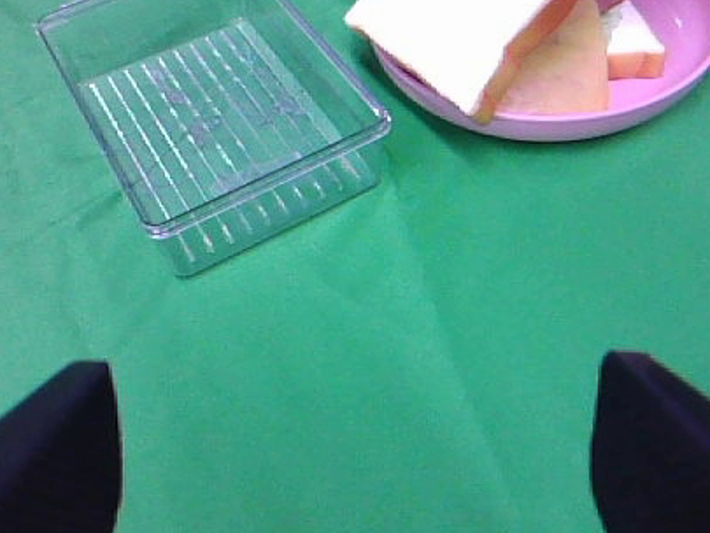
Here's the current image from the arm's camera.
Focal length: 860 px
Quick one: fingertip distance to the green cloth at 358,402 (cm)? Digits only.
27.4
